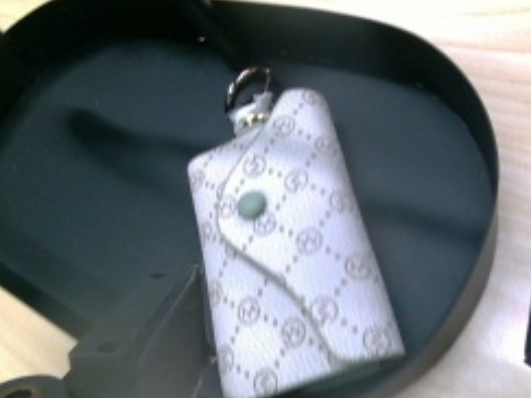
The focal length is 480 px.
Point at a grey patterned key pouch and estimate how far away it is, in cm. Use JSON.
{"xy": [304, 322], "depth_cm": 14.9}
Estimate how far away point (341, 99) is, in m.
0.199
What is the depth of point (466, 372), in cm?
15.1
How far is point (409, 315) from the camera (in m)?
0.160
